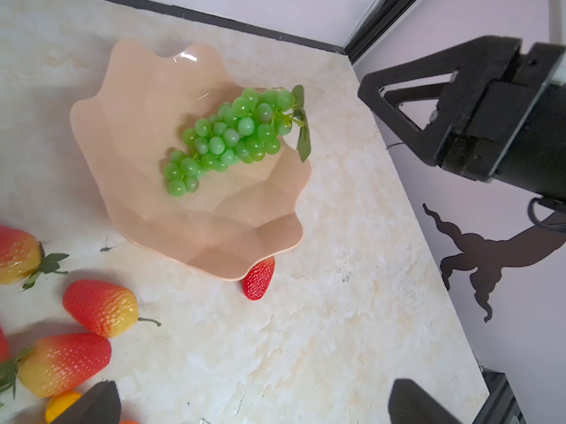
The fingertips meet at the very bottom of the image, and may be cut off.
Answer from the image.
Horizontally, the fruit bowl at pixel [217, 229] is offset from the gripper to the left.
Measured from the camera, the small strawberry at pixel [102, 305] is 234 mm away.
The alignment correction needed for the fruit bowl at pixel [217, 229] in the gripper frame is 36 mm to the left and 53 mm down.
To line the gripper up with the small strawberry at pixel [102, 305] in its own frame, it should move 119 mm to the left and 64 mm down.
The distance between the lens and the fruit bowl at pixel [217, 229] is 327 mm.
